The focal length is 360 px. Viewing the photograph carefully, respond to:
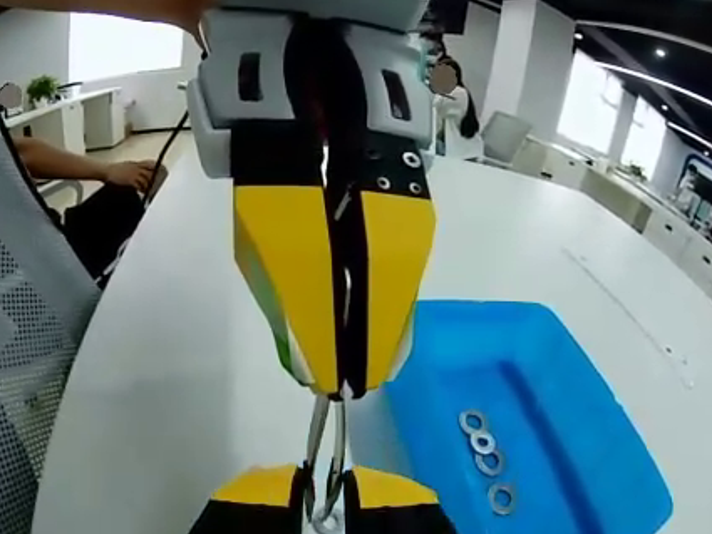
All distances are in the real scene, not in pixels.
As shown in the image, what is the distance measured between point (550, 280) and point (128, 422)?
16.98 inches

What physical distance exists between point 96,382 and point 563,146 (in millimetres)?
5325

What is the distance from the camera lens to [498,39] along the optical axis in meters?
3.565

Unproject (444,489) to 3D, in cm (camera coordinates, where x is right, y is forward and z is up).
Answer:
(4.0, 12.7, -9.4)

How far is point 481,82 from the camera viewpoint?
4054 millimetres

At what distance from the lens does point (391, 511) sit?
0.072 m

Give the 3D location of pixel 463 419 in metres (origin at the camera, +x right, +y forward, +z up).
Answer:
(0.064, 0.187, -0.087)

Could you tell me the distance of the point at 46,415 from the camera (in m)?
0.151

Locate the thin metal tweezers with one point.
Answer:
(340,432)

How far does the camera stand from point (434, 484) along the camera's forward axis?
0.442ft

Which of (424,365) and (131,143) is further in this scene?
(131,143)

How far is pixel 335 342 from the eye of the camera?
0.076 metres

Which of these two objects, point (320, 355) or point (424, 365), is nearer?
point (320, 355)

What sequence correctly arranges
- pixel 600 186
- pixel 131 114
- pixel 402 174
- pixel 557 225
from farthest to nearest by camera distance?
1. pixel 131 114
2. pixel 600 186
3. pixel 557 225
4. pixel 402 174

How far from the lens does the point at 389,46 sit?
0.116m

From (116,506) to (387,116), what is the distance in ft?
0.633

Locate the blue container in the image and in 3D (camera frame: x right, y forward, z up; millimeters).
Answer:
[602,477], at (148, 141, -115)

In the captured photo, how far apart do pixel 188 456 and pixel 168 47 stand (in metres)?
4.694

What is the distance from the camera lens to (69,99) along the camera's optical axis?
236.6 cm
